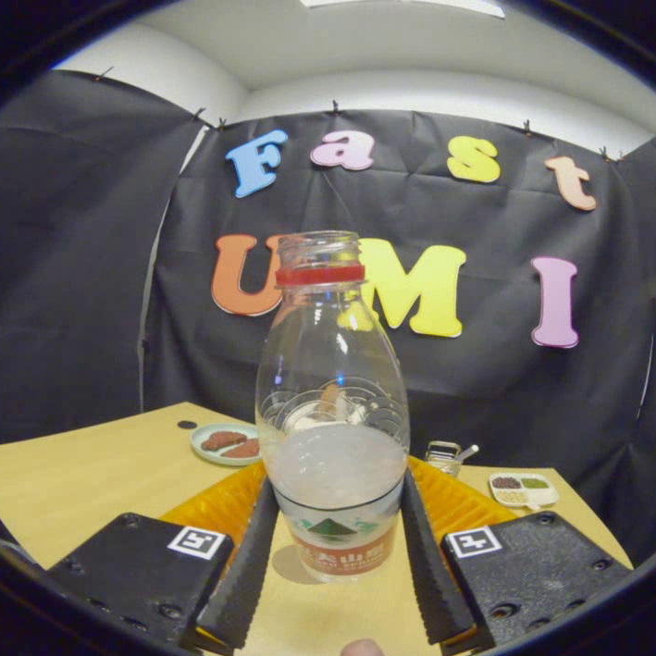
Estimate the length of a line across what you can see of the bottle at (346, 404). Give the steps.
Physical size: about 5.8 cm
Opposite edges: (255, 415), (406, 397)
Size in pixels = sqrt((406 - 255)^2 + (415 - 397)^2) = 152 px
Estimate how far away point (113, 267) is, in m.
0.871
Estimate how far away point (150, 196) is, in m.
0.946
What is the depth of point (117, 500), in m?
0.354
